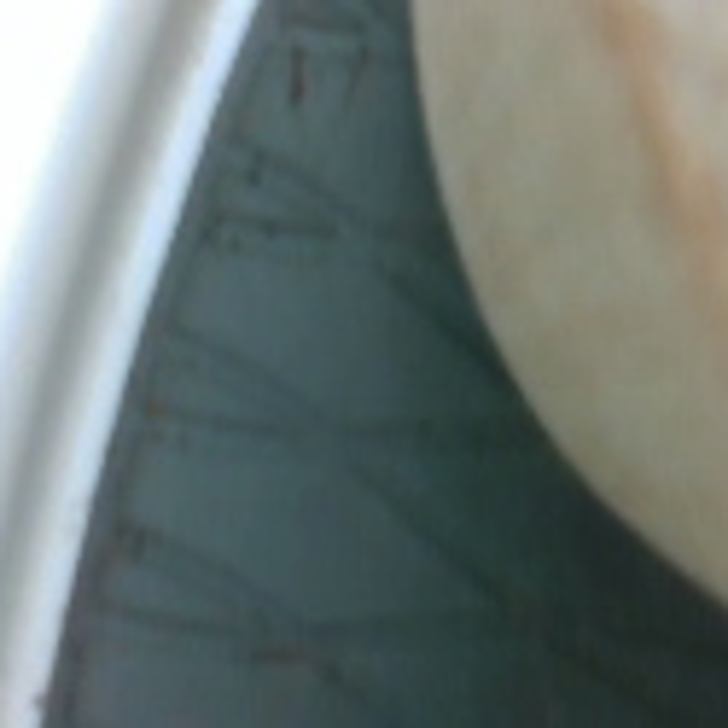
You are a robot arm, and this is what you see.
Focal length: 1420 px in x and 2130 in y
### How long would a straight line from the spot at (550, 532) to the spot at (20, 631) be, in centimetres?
about 3.8 cm

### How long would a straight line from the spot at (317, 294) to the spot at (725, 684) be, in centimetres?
about 3.6 cm

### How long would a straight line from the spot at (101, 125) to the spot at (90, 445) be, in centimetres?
about 1.5 cm

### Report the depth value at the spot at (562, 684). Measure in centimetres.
about 10.5 cm

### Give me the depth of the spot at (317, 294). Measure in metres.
about 0.105 m

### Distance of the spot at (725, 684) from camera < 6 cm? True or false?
false

